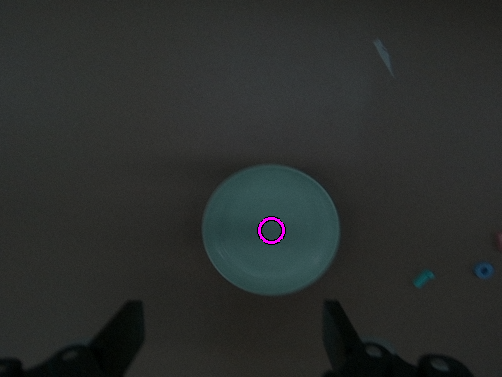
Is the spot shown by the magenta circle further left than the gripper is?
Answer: no
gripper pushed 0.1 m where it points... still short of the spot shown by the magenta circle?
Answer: yes
